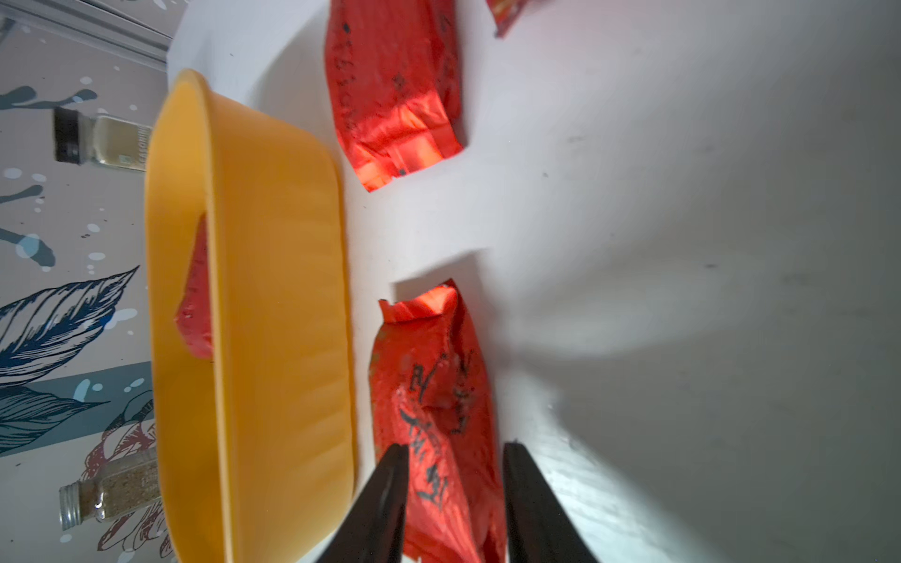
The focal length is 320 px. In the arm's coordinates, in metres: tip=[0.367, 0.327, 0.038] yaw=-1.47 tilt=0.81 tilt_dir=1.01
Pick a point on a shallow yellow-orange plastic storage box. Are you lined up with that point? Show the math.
Shallow yellow-orange plastic storage box: pixel (255, 432)
Where the gripper would land if lowered straight down: (475, 443)
Offset right in the picture ≈ -0.081 m
Offset up in the picture ≈ -0.008 m (measured in the arm's xy plane; from this camera angle, the point appears above the landing spot)
Picture right, in the arm's axes = (cos(yaw), sin(yaw)) = (cos(-1.47), sin(-1.47)) = (0.101, -0.995)
Picture up, in the arm's axes = (-sin(yaw), cos(yaw)) = (0.995, 0.101)
Move = offset right × picture right + offset up × picture up = -0.081 × (0.101, -0.995) + (-0.008) × (0.995, 0.101) = (-0.016, 0.080) m
New position = tip + move = (0.367, 0.327) + (-0.016, 0.080) = (0.351, 0.407) m
Distance to move = √((-0.016)² + 0.080²) = 0.082 m
Lined up (within 0.02 m)? 0.082 ≥ 0.02, so no
